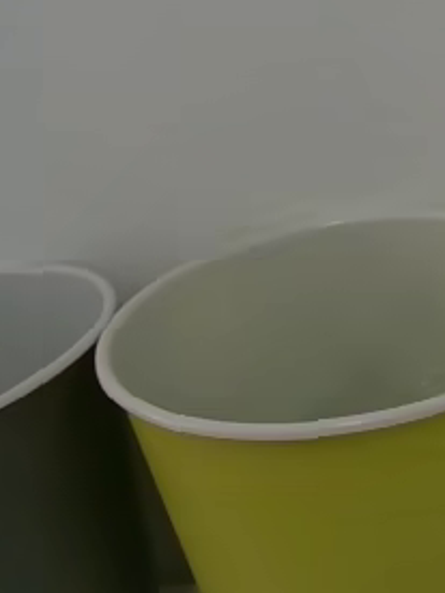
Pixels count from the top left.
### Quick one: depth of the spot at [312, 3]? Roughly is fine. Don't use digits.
Forty-one centimetres.

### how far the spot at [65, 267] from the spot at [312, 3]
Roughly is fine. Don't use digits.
Nineteen centimetres.

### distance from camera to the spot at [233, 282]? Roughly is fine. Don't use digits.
Forty-four centimetres.

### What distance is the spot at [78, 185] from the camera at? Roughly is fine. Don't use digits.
Forty-seven centimetres.

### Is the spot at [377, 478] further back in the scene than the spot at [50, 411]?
No.

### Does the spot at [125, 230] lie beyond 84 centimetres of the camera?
No.

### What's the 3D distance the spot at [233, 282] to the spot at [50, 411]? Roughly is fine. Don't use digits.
Thirteen centimetres.

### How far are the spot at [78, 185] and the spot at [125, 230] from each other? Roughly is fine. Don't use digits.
Four centimetres.

